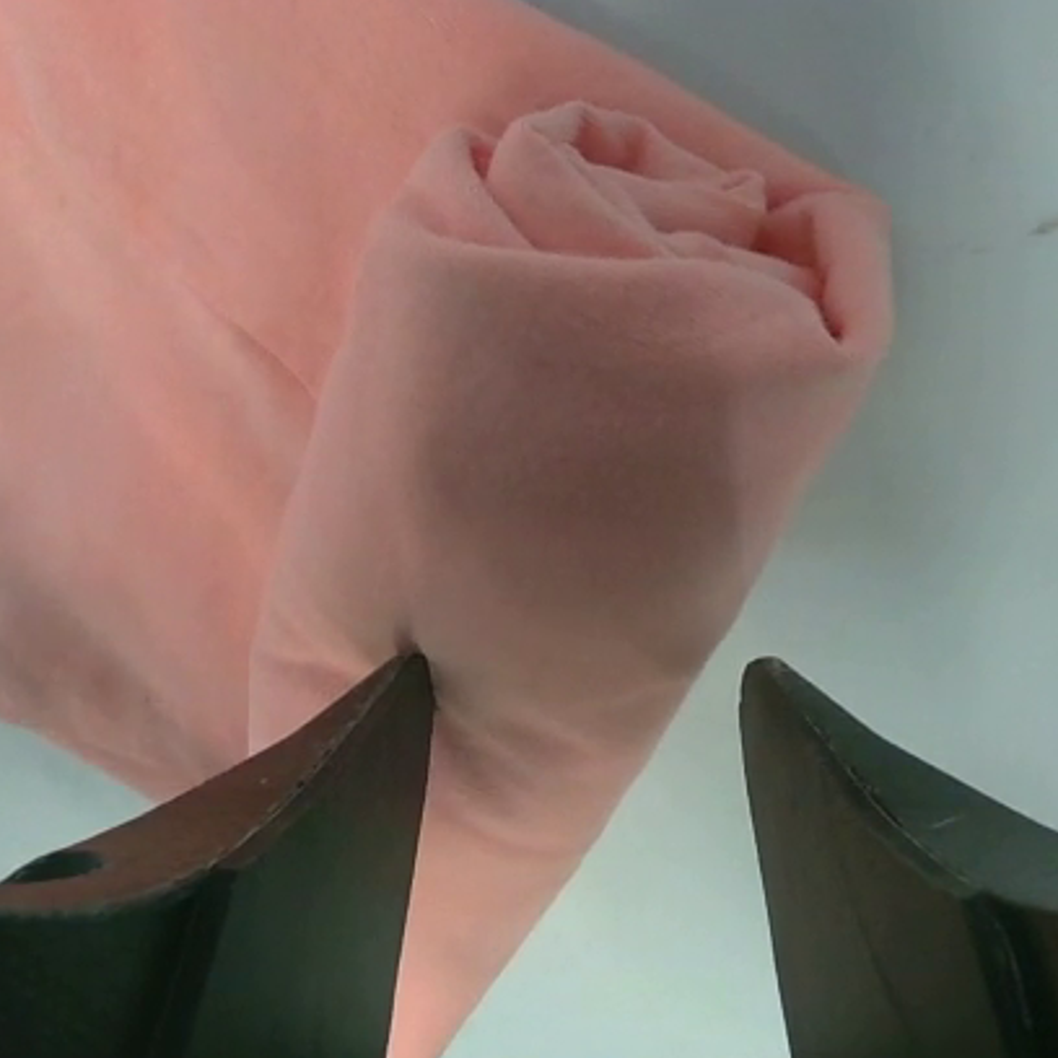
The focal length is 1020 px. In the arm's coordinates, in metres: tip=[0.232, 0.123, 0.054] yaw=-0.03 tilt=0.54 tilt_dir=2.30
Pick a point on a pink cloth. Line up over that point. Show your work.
Pink cloth: pixel (255, 317)
Going straight down, the gripper lands at: (584, 679)
Offset right in the image ≈ -0.075 m
Offset up in the image ≈ 0.039 m
Image right, in the arm's axes = (cos(yaw), sin(yaw)) = (cos(-0.03), sin(-0.03)) = (1.000, -0.030)
Image up, in the arm's axes = (-sin(yaw), cos(yaw)) = (0.030, 1.000)
Move = offset right × image right + offset up × image up = -0.075 × (1.000, -0.030) + 0.039 × (0.030, 1.000) = (-0.074, 0.041) m
Goal = tip + move = (0.232, 0.123) + (-0.074, 0.041) = (0.158, 0.164) m
Distance to move = √((-0.074)² + 0.041²) = 0.085 m
Lined up already (within 0.02 m)? 0.085 ≥ 0.02, so no
